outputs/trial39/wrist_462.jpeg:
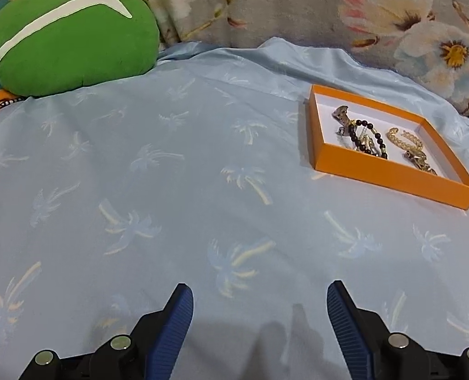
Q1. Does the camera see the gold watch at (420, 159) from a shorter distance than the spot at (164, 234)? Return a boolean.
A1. false

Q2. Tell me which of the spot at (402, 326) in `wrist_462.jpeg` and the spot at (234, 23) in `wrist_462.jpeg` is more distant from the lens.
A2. the spot at (234, 23) in `wrist_462.jpeg`

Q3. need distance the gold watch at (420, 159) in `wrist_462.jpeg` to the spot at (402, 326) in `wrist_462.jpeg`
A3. 25.0cm

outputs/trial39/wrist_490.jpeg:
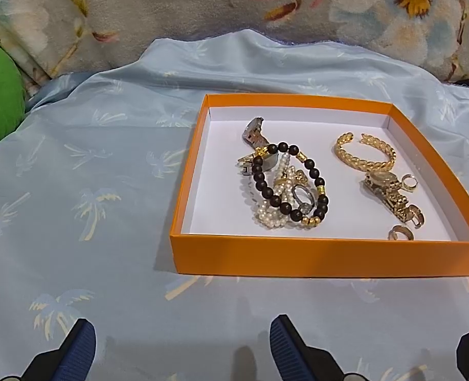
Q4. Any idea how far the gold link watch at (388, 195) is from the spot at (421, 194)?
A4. 4.6cm

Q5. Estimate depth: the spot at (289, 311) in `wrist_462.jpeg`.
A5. 14.6cm

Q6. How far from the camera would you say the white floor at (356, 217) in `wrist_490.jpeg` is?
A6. 21.3cm

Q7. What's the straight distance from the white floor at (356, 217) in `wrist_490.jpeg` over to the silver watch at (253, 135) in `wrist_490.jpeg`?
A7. 12.2cm

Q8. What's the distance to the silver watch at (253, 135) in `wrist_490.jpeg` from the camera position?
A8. 28.6cm

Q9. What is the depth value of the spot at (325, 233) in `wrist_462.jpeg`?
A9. 19.9cm

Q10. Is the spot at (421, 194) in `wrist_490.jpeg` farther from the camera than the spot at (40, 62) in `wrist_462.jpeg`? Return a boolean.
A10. false

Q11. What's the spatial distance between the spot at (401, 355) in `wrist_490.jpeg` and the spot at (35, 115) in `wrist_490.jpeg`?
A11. 48.8cm

